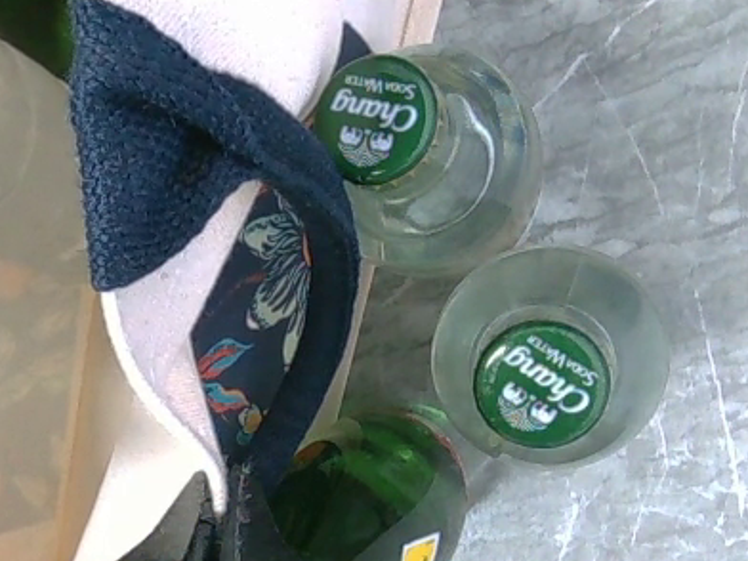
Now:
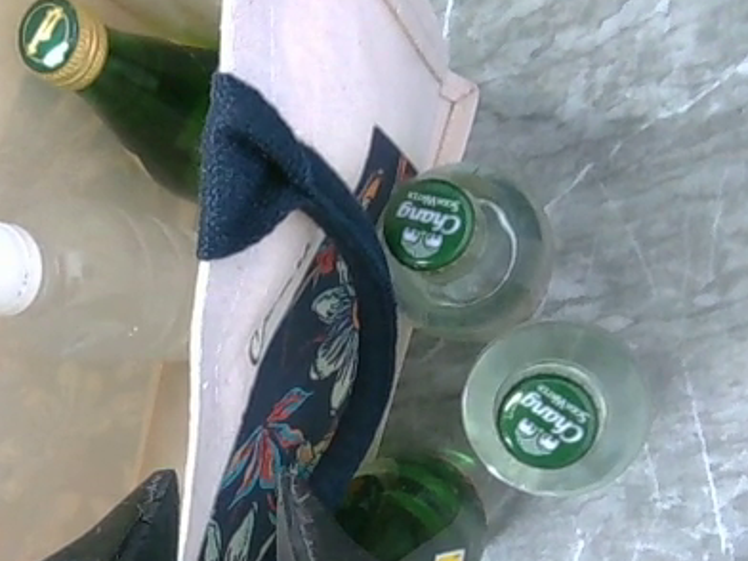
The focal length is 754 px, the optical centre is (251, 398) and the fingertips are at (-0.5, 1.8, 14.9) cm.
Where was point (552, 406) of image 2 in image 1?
[547, 364]
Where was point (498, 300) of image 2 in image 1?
[474, 224]
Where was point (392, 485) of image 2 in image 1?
[354, 453]
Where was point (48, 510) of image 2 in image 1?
out of view
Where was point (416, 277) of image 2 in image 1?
[366, 195]
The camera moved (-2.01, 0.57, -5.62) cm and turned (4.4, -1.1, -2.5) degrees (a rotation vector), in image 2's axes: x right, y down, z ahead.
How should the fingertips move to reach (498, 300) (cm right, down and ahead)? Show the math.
Same point in image 1: (474, 224)
Lens distortion: small
Without the rotation = (474, 224) rotated by (-4.4, 1.1, 2.5) degrees = (493, 293)
Shift in y = 293 - 300 = -7 px, too small to triangulate
Depth by eye ~ 26.2 cm
Right of the camera = (x - centre x) * depth / focal length = (498 - 251) * 26.2 / 754 = 8.6 cm
Down from the camera = (y - centre y) * depth / focal length = (300 - 398) * 26.2 / 754 = -3.4 cm
From the fingertips = (right, down, depth) - fingertips = (8.6, -3.4, 26.2) - (-0.5, 1.8, 14.9) = (9.1, -5.2, 11.3) cm
Would closing now pinch that exact spot? no
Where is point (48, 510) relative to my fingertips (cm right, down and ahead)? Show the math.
Same point in image 1: out of view, so can't triangulate
Depth by eye ~ 38.8 cm
Right of the camera = (x - centre x) * depth / focal length = (48 - 251) * 38.8 / 754 = -10.4 cm
Down from the camera = (y - centre y) * depth / focal length = (510 - 398) * 38.8 / 754 = 5.8 cm
From the fingertips = (right, down, depth) - fingertips = (-10.4, 5.8, 38.8) - (-0.5, 1.8, 14.9) = (-9.9, 4.0, 23.9) cm
Would closing now pinch that exact spot? no
